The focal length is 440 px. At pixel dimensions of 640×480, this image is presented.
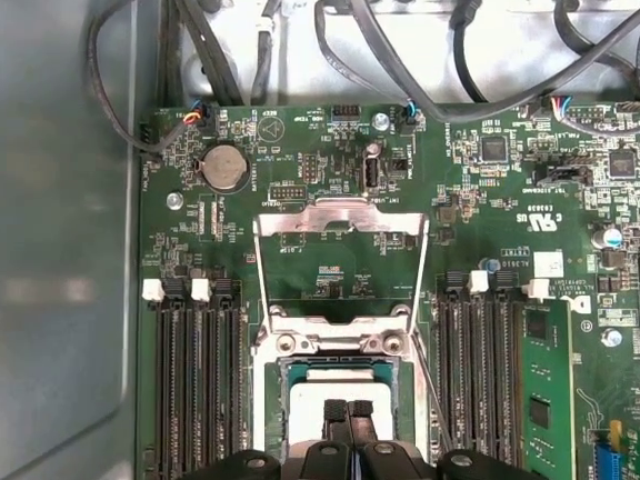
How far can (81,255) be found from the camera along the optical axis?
0.527 ft

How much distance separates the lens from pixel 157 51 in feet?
0.724

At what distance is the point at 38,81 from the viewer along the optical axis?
0.451ft

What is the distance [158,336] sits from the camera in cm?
19.3

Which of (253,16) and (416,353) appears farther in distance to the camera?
(253,16)

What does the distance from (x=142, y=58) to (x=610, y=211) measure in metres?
0.227

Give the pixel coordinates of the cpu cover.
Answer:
(342,210)

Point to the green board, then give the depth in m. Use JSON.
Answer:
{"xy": [505, 210], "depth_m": 0.198}

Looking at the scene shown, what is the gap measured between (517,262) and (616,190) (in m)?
0.057

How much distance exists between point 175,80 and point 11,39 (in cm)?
10.1

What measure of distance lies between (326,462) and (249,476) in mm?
19

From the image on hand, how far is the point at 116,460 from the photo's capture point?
180 mm

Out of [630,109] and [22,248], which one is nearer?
[22,248]

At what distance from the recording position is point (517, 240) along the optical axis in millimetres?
197

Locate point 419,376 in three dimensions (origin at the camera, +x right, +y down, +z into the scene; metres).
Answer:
(0.043, 0.060, 0.191)

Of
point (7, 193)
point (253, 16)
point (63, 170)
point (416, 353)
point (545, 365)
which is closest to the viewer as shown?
point (7, 193)

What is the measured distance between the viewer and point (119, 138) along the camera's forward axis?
0.621ft

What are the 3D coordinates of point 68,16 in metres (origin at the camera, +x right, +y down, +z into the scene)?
(-0.088, -0.078, 0.154)

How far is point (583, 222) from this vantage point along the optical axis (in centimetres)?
19.7
